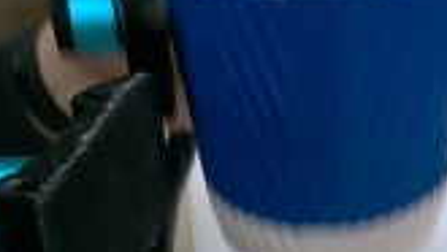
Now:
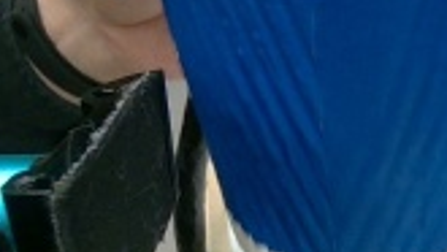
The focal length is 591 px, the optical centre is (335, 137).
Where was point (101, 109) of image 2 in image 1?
on the gripper
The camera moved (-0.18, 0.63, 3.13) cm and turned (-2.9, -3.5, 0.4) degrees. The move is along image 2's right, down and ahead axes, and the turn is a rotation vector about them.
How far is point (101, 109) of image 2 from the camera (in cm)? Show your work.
Match in image 1: it moves with the camera, so can't triangulate
Depth ≈ 10.4 cm
